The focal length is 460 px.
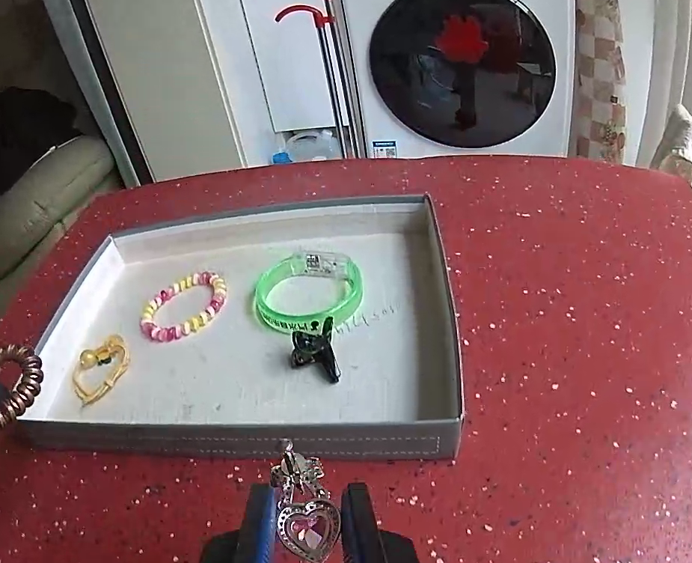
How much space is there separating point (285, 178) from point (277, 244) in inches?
5.44

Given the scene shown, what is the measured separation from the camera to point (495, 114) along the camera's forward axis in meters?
1.20

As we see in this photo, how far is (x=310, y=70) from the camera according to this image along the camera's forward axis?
122.1 cm

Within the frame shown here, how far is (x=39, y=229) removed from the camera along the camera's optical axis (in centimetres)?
83.8

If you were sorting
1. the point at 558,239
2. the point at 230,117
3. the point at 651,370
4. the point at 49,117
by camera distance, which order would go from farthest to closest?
the point at 49,117
the point at 230,117
the point at 558,239
the point at 651,370

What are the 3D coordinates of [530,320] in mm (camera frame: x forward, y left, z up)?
(296, -125, -21)

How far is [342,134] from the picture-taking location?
3.881 feet

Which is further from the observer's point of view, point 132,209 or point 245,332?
point 132,209

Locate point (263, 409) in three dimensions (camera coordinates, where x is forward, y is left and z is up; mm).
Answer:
(259, 48, -75)

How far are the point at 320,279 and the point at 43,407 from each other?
0.23m

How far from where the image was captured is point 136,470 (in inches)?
9.42

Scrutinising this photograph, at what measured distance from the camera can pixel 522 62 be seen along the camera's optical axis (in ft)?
3.56

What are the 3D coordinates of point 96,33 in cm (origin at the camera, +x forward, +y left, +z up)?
(86.8, 55.7, 63.2)

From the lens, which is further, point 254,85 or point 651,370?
point 254,85

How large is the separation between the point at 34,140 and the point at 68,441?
1.19 m

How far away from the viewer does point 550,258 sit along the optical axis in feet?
1.14

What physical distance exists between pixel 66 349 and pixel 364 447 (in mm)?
255

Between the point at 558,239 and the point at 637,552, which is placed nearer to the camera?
the point at 637,552

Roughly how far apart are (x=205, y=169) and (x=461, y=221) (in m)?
0.88

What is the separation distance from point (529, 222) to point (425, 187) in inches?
4.33

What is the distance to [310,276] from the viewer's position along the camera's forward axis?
1.148ft

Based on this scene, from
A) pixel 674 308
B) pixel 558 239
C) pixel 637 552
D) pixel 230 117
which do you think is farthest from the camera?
pixel 230 117

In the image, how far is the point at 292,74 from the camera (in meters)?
1.23
